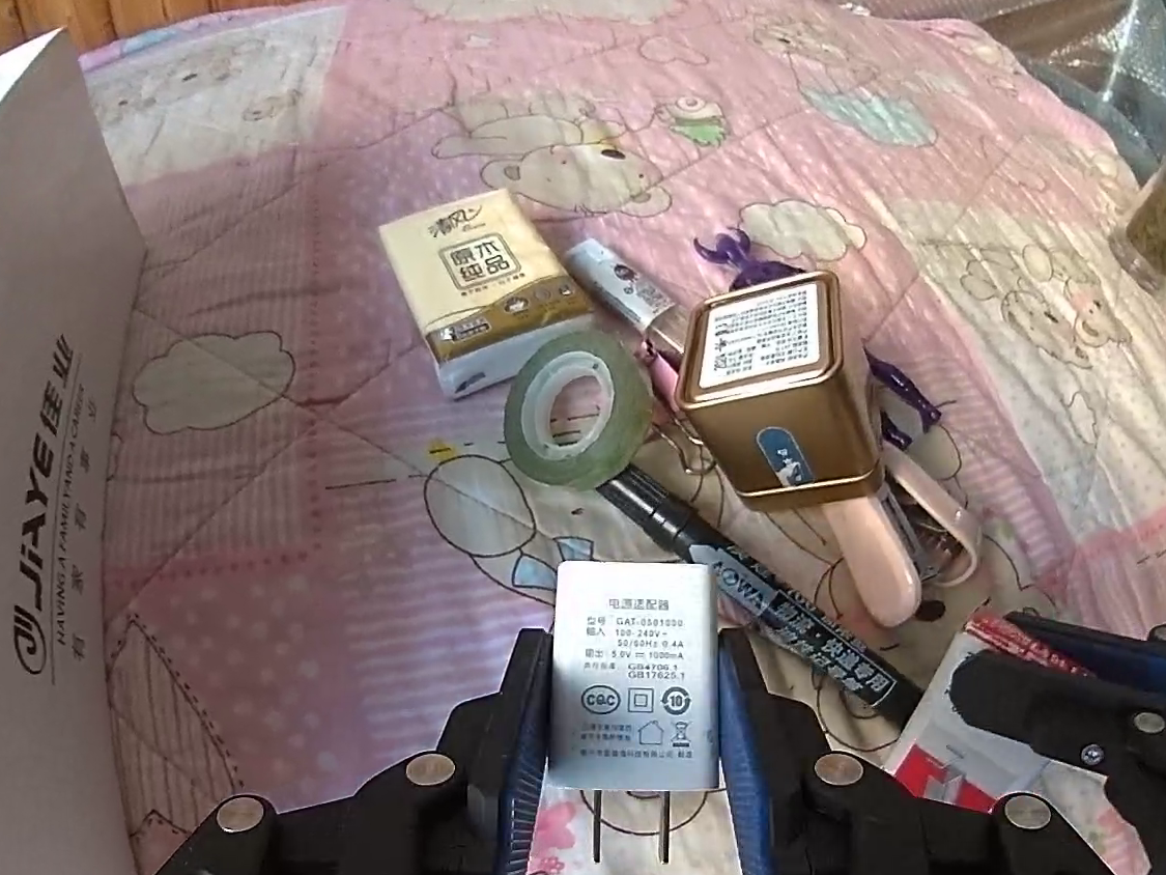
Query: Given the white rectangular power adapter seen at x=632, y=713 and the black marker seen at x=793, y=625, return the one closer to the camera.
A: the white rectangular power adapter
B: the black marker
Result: A: the white rectangular power adapter
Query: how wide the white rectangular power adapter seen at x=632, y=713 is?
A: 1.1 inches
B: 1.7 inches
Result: A: 1.1 inches
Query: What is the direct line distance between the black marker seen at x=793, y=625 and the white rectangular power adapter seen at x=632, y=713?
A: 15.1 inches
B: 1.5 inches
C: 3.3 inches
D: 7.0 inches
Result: C: 3.3 inches
